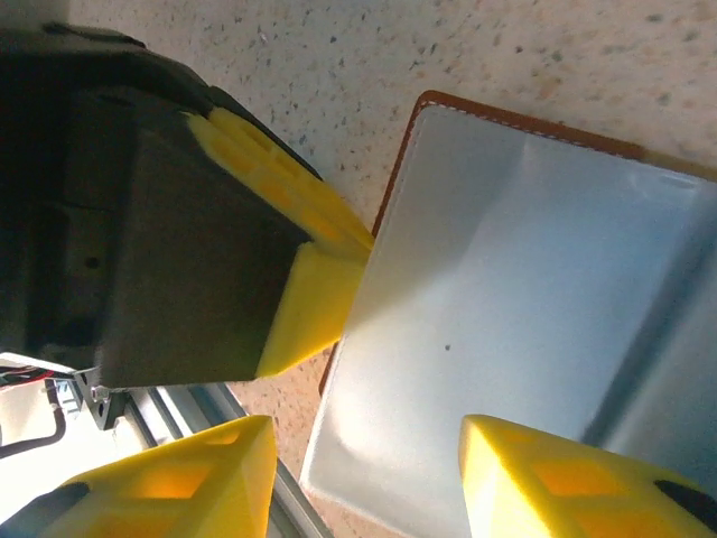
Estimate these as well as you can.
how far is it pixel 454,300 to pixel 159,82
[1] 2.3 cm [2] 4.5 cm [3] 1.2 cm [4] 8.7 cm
[4] 8.7 cm
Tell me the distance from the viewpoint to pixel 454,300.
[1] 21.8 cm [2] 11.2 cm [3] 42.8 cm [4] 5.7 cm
[2] 11.2 cm
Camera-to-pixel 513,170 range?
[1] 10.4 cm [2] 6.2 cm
[1] 10.4 cm
